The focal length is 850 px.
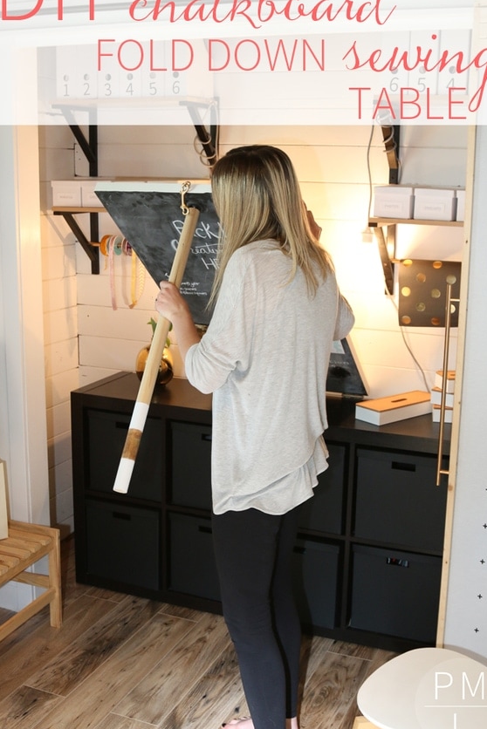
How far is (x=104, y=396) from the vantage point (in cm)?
294

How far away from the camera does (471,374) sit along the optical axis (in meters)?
2.07

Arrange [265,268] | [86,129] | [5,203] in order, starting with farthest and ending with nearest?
[86,129], [5,203], [265,268]

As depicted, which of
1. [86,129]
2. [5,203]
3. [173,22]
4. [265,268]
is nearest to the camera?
[265,268]

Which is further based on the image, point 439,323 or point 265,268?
point 439,323

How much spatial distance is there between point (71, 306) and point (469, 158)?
1.91 meters

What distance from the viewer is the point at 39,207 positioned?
2890 mm

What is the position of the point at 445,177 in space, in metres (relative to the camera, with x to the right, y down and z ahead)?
(0.65, -0.60, 2.72)

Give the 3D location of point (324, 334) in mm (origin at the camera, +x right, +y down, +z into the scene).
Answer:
(182, -68, 1919)

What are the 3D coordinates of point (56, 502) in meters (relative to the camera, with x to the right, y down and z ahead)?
(-0.76, 0.56, 3.49)

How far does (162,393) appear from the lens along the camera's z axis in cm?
299

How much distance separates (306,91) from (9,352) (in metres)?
1.31

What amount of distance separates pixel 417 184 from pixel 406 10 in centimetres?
80

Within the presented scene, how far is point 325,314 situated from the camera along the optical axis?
6.27 ft

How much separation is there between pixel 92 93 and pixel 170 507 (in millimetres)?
1402

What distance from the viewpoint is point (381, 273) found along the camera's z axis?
2887 millimetres

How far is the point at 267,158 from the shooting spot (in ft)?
6.04

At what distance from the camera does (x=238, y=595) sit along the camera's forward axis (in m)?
1.99

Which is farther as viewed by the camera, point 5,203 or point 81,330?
point 81,330

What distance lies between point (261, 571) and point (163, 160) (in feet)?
5.69

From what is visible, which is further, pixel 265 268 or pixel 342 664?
pixel 342 664

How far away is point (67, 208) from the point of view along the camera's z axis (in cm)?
305

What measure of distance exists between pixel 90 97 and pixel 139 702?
1.89 metres
